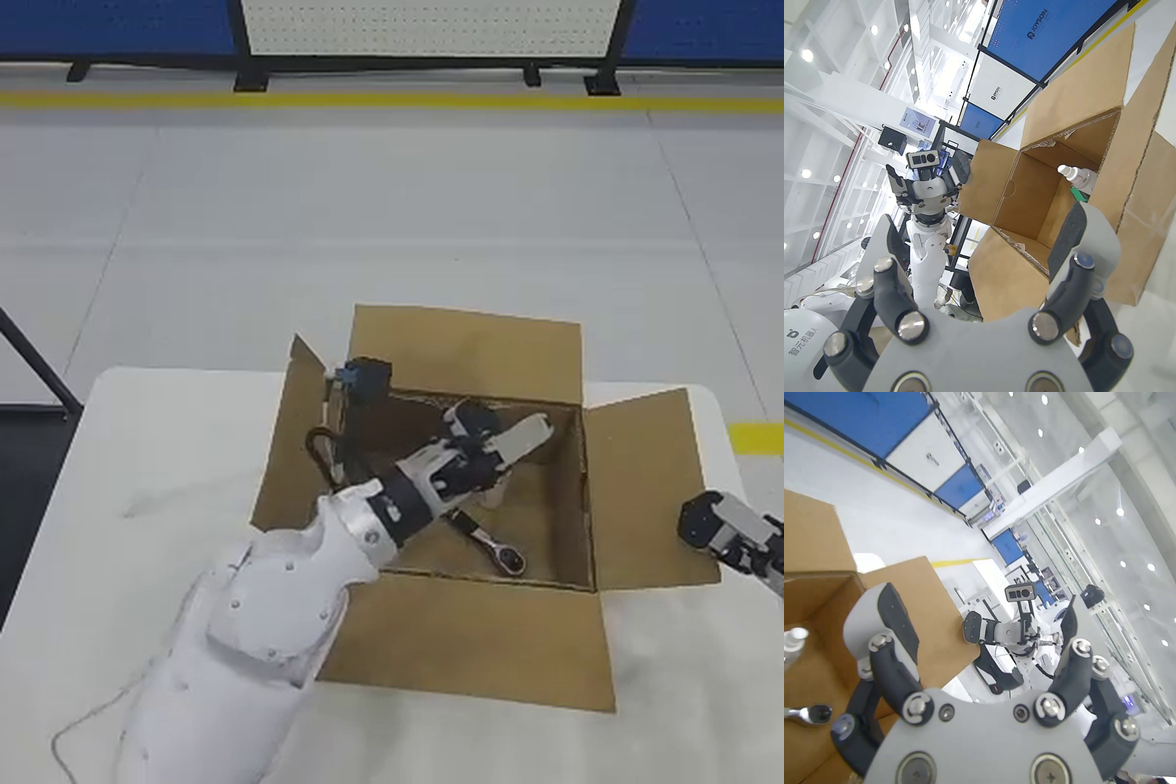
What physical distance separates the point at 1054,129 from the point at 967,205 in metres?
0.304

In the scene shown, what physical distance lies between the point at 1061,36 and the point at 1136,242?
8.907ft

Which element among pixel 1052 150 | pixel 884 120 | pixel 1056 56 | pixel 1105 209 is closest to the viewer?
pixel 1105 209

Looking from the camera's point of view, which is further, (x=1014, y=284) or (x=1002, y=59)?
(x=1002, y=59)

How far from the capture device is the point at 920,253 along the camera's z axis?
42.3 cm

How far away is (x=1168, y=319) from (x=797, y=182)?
6.065 metres

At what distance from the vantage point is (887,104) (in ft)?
11.135

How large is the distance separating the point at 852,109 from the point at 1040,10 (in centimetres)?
340.7

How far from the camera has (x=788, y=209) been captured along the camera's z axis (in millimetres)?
4095

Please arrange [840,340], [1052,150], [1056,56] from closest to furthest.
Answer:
[840,340], [1052,150], [1056,56]

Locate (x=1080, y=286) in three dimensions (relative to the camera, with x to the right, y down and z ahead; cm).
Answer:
(3.7, 3.4, 6.3)

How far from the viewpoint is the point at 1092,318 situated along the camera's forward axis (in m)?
0.074

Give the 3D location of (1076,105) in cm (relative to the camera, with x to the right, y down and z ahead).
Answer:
(16.0, -15.0, 28.5)

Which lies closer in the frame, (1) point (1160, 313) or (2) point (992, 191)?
(1) point (1160, 313)

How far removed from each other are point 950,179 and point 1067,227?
9.99 inches

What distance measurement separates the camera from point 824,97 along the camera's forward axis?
317.7 centimetres

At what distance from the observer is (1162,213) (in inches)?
9.21

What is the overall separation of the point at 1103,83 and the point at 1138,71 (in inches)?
60.35

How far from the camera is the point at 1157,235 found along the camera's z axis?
0.237 m

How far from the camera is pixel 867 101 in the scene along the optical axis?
3.326 metres

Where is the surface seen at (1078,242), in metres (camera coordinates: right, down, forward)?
(0.043, 0.021, 0.076)

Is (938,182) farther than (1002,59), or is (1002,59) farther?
(1002,59)

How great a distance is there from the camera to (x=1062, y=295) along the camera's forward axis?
63mm
